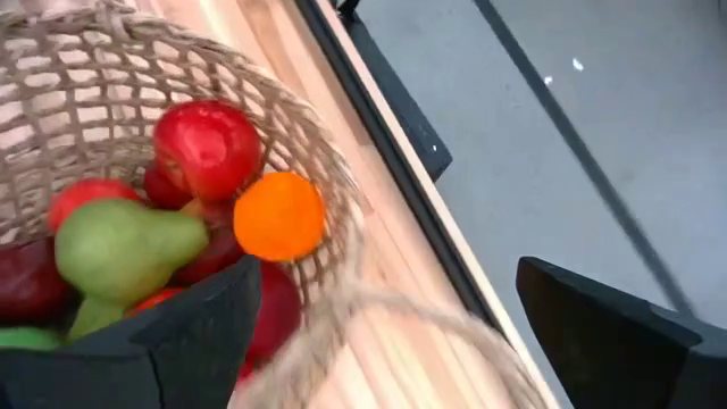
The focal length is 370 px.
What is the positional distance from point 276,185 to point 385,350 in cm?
22.4

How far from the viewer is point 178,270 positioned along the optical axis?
0.28m

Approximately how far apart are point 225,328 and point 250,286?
0.047 ft

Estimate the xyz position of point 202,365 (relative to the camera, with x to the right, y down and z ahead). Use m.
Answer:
(-0.031, 0.032, 0.073)

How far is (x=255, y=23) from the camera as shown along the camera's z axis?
448mm

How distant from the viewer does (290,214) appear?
281 millimetres

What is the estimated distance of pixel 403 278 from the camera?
1.372 feet

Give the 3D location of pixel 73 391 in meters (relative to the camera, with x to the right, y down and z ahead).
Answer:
(-0.035, 0.023, 0.045)

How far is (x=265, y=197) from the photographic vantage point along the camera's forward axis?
0.28 meters

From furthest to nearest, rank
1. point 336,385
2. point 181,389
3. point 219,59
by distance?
point 336,385 > point 219,59 > point 181,389

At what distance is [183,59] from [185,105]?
0.04 m

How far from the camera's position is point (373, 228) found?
42.9cm

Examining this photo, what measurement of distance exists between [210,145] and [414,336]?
0.941 ft

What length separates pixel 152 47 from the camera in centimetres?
24.6

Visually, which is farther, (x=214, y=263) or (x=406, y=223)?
(x=406, y=223)

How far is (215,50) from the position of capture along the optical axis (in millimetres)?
239

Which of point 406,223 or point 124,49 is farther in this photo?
point 406,223
